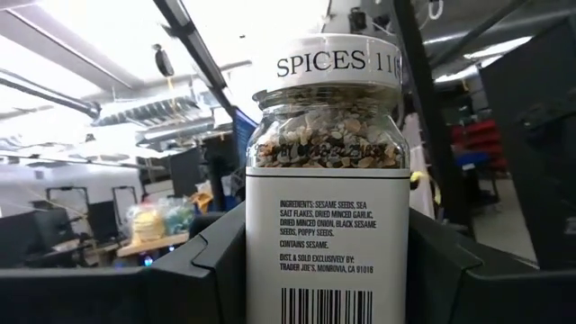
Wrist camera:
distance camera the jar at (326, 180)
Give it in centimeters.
7.4
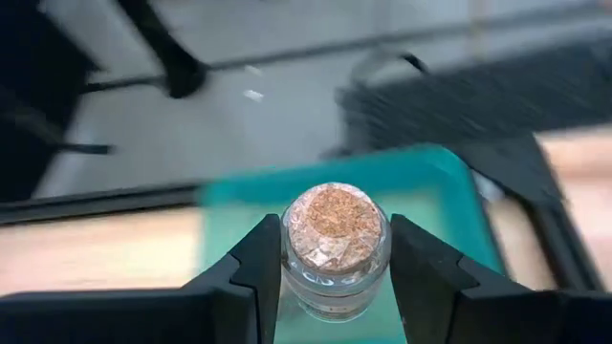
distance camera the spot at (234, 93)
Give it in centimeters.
152.6
